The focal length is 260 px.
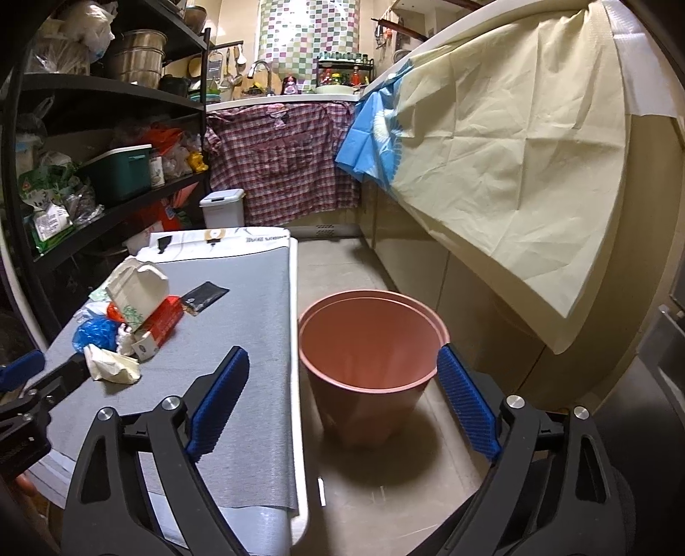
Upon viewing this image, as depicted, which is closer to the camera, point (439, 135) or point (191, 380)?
point (191, 380)

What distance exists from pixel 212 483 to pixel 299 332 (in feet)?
0.921

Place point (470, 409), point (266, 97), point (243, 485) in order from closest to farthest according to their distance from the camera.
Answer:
point (470, 409) → point (243, 485) → point (266, 97)

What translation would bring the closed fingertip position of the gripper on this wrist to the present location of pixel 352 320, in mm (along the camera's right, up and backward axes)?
(19, -45, -402)

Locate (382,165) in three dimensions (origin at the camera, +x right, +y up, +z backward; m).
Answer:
(0.114, 0.328, -0.697)

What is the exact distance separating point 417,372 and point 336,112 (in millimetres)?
1243

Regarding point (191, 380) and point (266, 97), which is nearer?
point (191, 380)

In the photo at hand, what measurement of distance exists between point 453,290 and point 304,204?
41.45 inches

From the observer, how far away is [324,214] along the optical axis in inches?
56.98

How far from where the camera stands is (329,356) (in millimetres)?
531

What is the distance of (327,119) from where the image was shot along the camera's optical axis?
115.9 cm

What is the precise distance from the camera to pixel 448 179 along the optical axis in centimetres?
40.2

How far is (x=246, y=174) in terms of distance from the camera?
1.241 metres

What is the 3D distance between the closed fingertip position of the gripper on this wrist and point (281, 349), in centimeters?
20.0

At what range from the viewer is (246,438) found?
0.200 m

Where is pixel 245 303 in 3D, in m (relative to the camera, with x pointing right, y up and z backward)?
(-0.157, -0.038, -0.407)

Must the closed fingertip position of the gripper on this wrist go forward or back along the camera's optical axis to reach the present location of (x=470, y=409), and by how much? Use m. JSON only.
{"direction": "back", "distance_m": 0.053}

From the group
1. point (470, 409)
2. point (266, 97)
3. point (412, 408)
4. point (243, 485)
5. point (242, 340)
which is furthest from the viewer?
point (266, 97)

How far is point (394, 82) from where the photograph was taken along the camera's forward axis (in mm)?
597

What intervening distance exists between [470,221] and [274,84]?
1779 mm

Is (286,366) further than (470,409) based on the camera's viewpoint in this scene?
Yes

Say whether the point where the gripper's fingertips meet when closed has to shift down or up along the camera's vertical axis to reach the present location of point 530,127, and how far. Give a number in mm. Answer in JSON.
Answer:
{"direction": "up", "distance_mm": 210}

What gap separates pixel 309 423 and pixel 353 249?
3.331 feet

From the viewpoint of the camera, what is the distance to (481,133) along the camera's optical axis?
0.305 metres

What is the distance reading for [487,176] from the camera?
0.300m

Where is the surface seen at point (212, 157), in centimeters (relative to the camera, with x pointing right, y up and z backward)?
(-68.7, 65.2, -116.3)

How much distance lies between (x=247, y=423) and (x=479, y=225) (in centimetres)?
36.1
